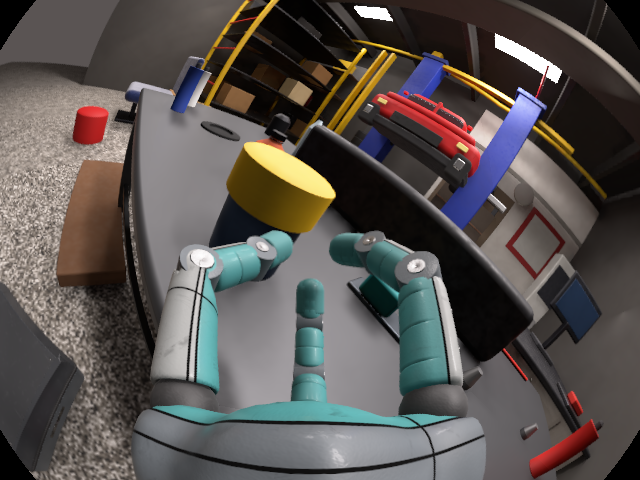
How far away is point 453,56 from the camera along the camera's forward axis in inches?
122.36

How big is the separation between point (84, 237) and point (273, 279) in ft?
4.061

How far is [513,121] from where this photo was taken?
6.905 ft

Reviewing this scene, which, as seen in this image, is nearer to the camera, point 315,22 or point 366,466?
point 366,466

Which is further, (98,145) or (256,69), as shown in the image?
(256,69)

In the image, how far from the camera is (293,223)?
0.237 metres

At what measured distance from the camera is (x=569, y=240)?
256.0cm

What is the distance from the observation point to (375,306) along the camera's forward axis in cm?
37.9

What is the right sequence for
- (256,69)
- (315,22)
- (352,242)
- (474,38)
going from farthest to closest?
(256,69)
(315,22)
(474,38)
(352,242)

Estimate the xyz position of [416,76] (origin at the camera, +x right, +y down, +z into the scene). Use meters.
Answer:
(1.841, -3.120, 3.200)

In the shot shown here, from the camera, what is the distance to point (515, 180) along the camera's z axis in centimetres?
332.8

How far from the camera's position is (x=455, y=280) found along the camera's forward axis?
511 mm

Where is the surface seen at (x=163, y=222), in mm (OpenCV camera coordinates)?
(-218, -24, 259)

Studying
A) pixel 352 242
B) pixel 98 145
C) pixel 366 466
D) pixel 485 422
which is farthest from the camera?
pixel 98 145

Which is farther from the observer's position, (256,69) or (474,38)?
(256,69)

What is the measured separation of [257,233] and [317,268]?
18.5 cm

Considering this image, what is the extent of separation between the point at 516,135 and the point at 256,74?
558.1 cm

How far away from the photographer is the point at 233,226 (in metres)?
0.245

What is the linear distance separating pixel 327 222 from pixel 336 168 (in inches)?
8.59

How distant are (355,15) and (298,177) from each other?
22.101 ft

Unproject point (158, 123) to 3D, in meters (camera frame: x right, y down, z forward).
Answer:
(-0.497, -0.359, 0.498)

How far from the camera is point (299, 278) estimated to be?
35.1 centimetres

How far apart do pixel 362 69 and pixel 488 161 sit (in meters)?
4.309
